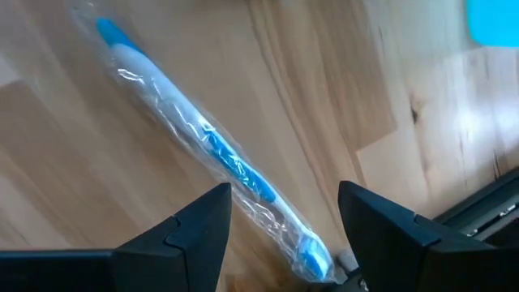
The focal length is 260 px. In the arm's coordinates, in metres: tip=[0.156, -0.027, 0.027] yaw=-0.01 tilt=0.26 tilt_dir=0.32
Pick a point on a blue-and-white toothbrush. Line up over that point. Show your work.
Blue-and-white toothbrush: pixel (172, 105)
Spot straight below the gripper: (266, 159)
Offset right in the picture ≈ -0.046 m
Offset up in the picture ≈ 0.033 m
Picture right, in the arm's axes = (cos(yaw), sin(yaw)) = (cos(-0.01), sin(-0.01)) = (1.000, -0.010)
Picture up, in the arm's axes = (-sin(yaw), cos(yaw)) = (0.010, 1.000)
Move = offset right × picture right + offset up × picture up = -0.046 × (1.000, -0.010) + 0.033 × (0.010, 1.000) = (-0.046, 0.033) m
New position = tip + move = (0.156, -0.027) + (-0.046, 0.033) = (0.110, 0.006) m
Distance to move = √((-0.046)² + 0.033²) = 0.057 m
Lined up already (within 0.02 m)? 0.057 ≥ 0.02, so no
